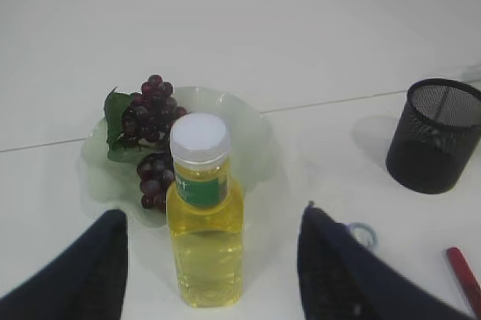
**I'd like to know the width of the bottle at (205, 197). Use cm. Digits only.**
5.8

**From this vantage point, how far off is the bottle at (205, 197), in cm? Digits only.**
30.6

